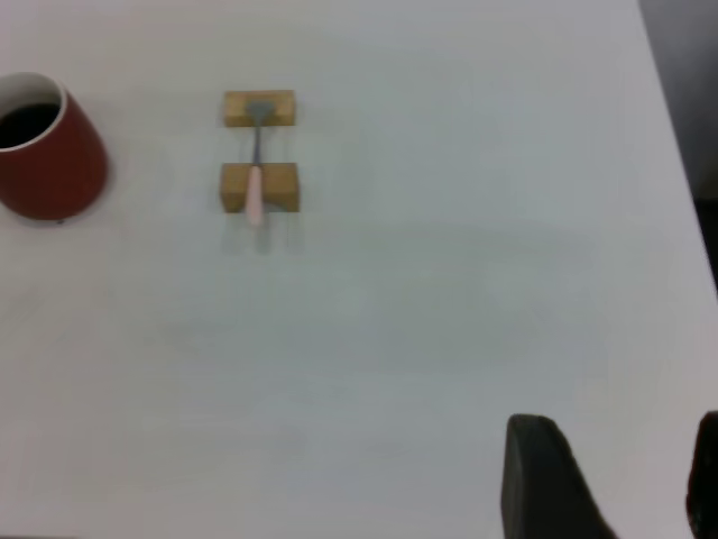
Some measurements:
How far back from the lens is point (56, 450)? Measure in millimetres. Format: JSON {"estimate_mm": 492}
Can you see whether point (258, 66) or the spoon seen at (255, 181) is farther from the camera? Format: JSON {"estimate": "point (258, 66)"}
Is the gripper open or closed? Open
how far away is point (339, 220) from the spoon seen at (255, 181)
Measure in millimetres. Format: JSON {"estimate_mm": 82}
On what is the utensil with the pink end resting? Two wooden blocks
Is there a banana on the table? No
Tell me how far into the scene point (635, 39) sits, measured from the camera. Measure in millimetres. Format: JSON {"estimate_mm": 715}
